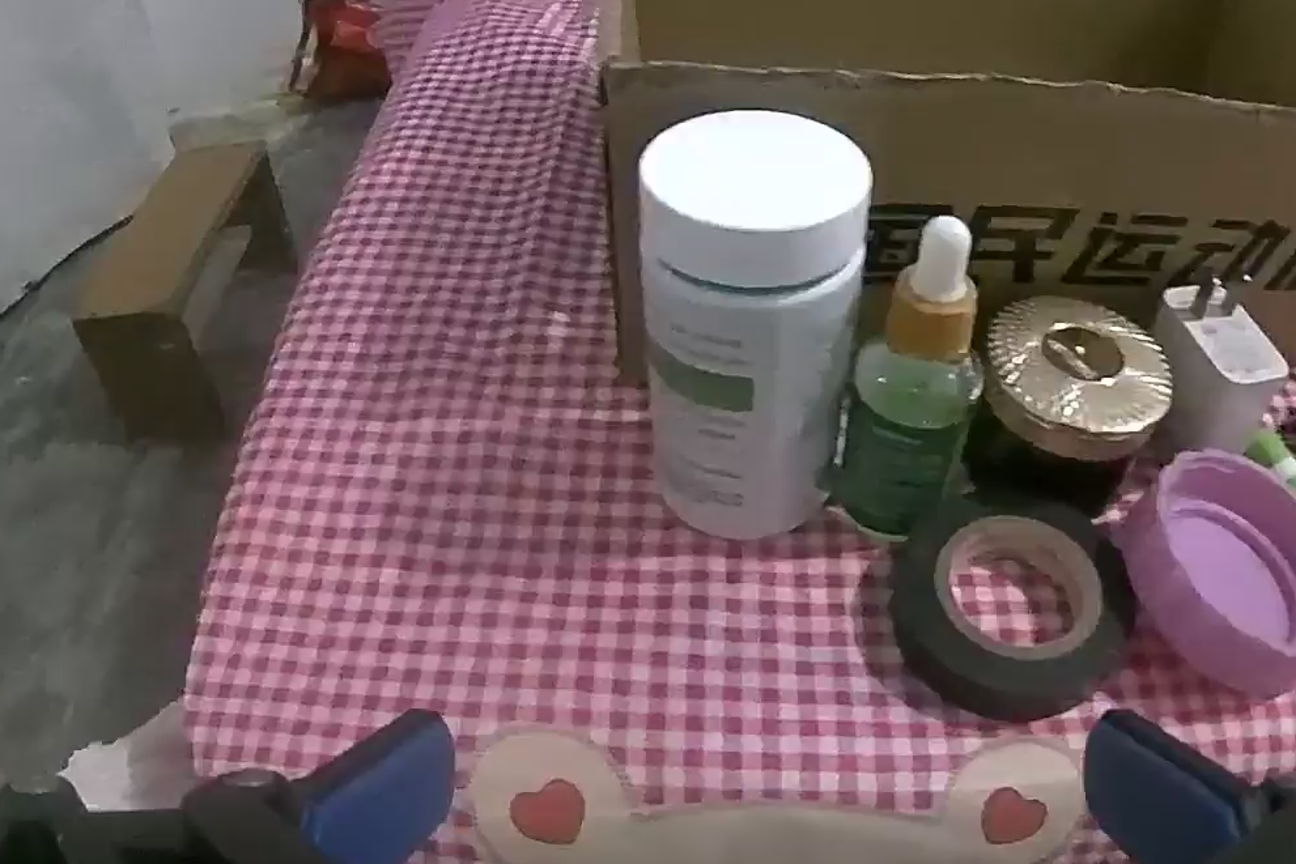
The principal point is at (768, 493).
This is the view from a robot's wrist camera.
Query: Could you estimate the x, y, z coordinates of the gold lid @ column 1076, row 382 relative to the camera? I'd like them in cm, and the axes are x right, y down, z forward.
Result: (8.4, -2.9, 25.9)
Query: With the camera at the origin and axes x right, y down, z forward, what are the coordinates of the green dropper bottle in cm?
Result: (3.5, -2.5, 23.2)
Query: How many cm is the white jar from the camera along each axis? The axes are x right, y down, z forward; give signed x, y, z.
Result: (-0.5, -5.8, 19.5)
